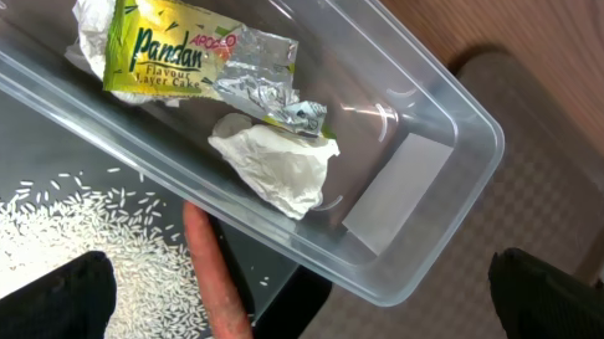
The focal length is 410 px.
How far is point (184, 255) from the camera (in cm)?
28.8
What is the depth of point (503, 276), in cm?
9.2
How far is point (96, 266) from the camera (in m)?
0.088
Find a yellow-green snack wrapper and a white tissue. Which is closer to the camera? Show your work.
Yellow-green snack wrapper: pixel (170, 41), depth ~ 22.4 cm
White tissue: pixel (279, 159), depth ~ 26.3 cm
Comparison: 22.4 < 26.3
Closer: yellow-green snack wrapper
